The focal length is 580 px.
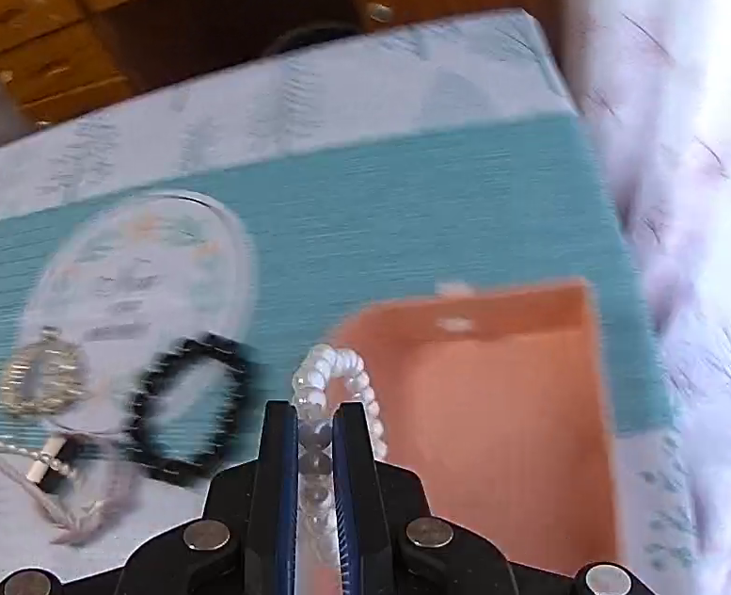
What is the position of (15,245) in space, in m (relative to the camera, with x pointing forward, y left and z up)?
(0.460, 0.321, 0.047)

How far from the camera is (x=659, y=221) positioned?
568 millimetres

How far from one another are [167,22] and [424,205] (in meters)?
0.85

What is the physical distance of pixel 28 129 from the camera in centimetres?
120.5

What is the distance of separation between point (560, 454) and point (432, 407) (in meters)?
0.07

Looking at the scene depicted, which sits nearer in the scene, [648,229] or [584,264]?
[584,264]

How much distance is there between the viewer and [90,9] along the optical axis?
0.92 m

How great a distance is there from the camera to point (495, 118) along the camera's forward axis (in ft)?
1.32

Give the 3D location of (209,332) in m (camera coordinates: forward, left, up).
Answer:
(0.361, 0.100, -0.023)

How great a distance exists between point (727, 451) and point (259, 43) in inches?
39.17

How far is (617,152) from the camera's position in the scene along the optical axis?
725 millimetres

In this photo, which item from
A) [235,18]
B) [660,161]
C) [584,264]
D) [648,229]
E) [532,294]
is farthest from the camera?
[235,18]

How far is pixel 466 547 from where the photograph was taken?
76 millimetres

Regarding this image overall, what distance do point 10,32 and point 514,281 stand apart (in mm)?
1156

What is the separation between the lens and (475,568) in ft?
0.23

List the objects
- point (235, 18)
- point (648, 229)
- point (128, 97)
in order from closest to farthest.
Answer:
point (648, 229) < point (235, 18) < point (128, 97)

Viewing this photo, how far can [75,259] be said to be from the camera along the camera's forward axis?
16.83 inches

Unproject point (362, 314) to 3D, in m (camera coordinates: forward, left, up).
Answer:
(0.286, 0.001, -0.009)

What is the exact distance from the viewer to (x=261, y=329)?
353 millimetres

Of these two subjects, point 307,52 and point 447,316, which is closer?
point 447,316

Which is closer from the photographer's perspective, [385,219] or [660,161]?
[385,219]

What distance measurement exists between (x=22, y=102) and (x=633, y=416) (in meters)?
1.36

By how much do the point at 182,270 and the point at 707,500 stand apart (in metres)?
0.57
